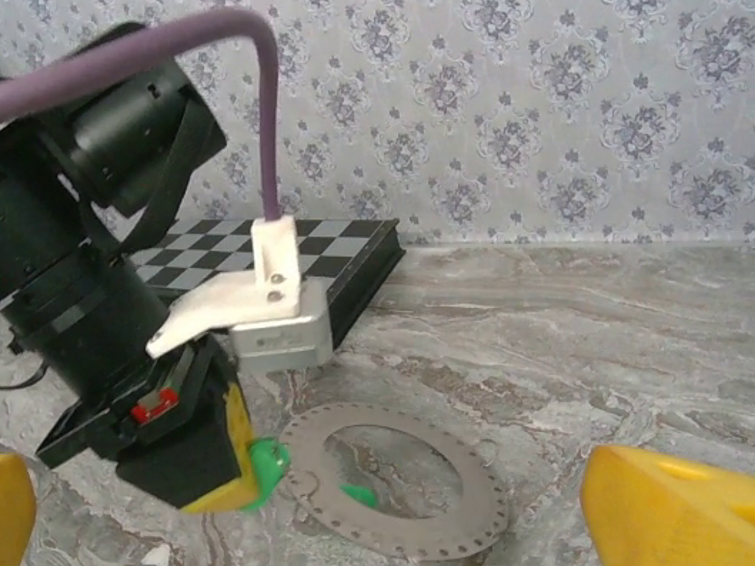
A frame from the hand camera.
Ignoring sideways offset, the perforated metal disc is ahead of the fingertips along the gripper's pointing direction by 0.15 meters.
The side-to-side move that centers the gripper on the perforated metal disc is 0.09 meters to the right.
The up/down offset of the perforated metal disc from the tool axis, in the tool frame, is 0.20 meters down.
